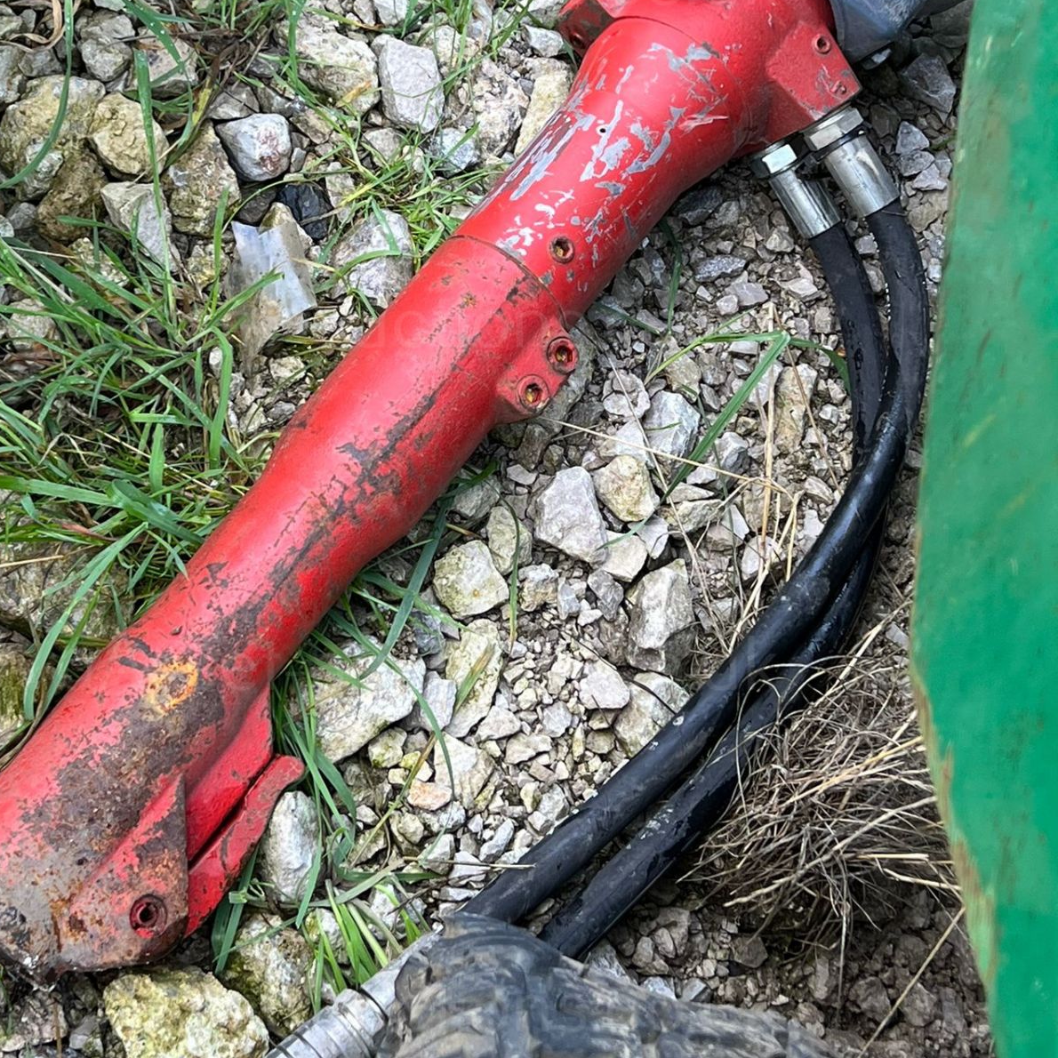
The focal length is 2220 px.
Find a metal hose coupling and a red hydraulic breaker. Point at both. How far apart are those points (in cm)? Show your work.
Metal hose coupling: at (852, 161), depth ≈ 103.7 cm
Red hydraulic breaker: at (396, 439), depth ≈ 96.7 cm
Gap across the image ≈ 24.7 cm
Depth gap = 103.7 − 96.7 = 7.0 cm
Straight-line distance = √(gap across the image² + depth gap²) = √(24.7² + 7.0²) = 25.7 cm
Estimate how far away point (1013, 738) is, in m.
0.668
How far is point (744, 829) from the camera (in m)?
0.961
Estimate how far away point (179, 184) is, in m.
1.078
